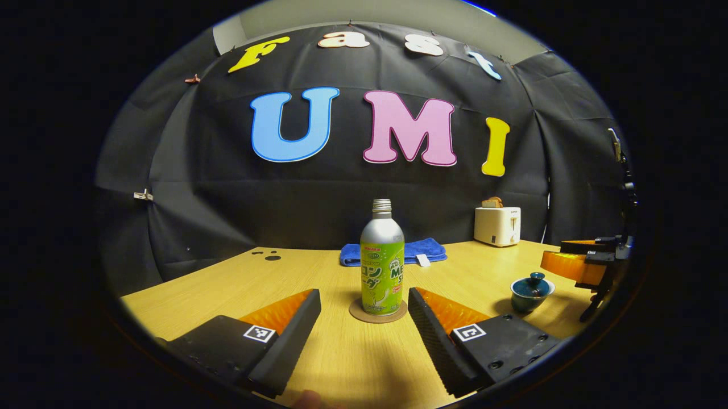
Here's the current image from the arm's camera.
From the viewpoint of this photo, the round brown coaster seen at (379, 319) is 0.230 m away.
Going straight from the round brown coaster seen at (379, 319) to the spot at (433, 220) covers 0.578 m.
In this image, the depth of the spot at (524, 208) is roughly 0.767 m.
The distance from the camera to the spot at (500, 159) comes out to 0.708 m.
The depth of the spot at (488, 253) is 0.550 m.
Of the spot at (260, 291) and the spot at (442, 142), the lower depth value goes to the spot at (260, 291).
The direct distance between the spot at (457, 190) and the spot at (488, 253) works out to 0.332 m.
